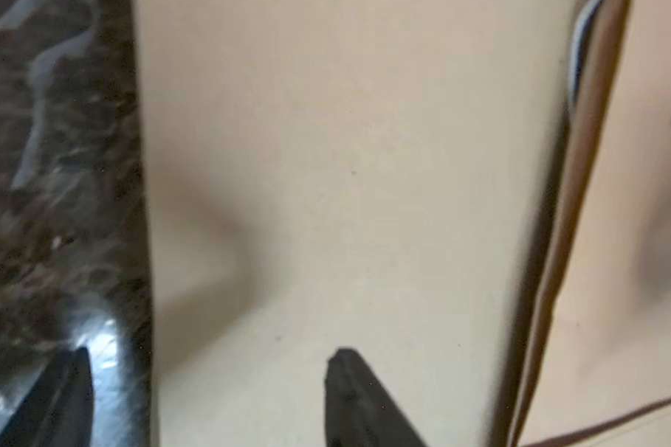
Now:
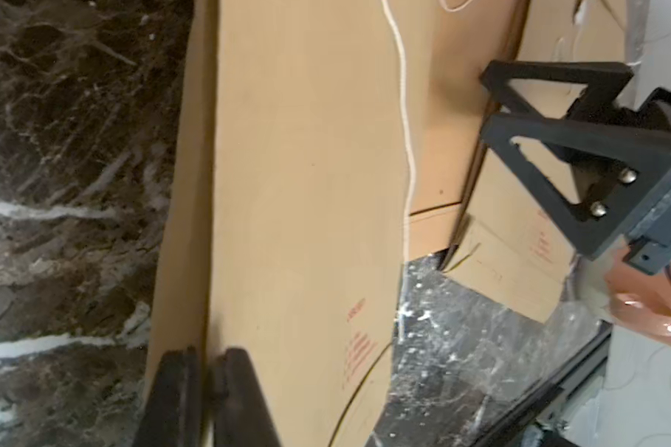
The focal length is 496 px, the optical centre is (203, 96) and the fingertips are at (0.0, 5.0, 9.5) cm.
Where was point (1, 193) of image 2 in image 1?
[141, 442]
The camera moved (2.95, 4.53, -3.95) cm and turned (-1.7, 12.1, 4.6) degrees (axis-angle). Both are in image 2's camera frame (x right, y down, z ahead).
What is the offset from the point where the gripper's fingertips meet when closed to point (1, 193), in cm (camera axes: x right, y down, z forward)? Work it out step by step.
In image 1: (141, 442)
Lens distortion: small
With the camera's turn undone = (141, 442) rotated by (1.7, -12.1, -4.6) degrees = (61, 443)
Disparity in y = 443 - 193 = 250 px
Pixels from centre = 443 - 96 = 347 px
Depth = (focal length * move down - pixels from centre * move ahead) / disparity = (496 * 4.53 - 347 * (-3.95)) / 250 = (2246.88 - (-1370.65)) / 250 = 3617.53 / 250 = 14.5 cm
Right of the camera = (x - centre x) * depth / focal length = (1 - 203) * 14.5 / 496 = -5.9 cm
Down from the camera = (y - centre y) * depth / focal length = (193 - 96) * 14.5 / 496 = 2.8 cm
From the fingertips = (right, down, depth) - fingertips = (-5.9, 2.8, 14.5) - (0.0, 5.0, 9.5) = (-5.9, -2.2, 5.0) cm
Is that point where the fingertips would close? no
